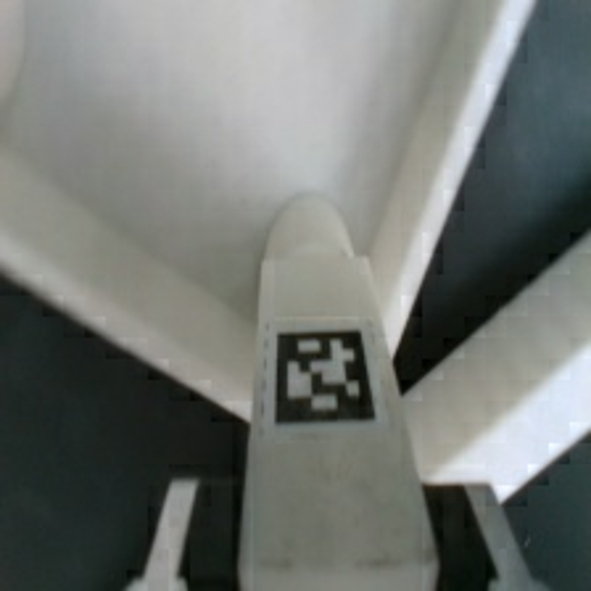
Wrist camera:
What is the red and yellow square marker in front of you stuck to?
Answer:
It's black and white, on a pale arm-like part.
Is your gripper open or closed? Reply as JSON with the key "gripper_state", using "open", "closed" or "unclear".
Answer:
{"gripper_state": "unclear"}
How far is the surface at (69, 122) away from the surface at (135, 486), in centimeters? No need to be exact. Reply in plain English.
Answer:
9 cm
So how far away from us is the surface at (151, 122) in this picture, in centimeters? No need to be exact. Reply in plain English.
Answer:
14 cm, roughly.
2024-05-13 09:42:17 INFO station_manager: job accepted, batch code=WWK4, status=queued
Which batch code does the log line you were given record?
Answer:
The batch code is WWK4.
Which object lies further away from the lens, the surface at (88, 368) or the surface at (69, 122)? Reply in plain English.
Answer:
That would be the surface at (88, 368).
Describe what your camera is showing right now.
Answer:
A pale arm-like part with a rounded tip and a black-and-white square marker reaches toward the corner of a white tray-like object, with another white piece to the right and a dark surface below.
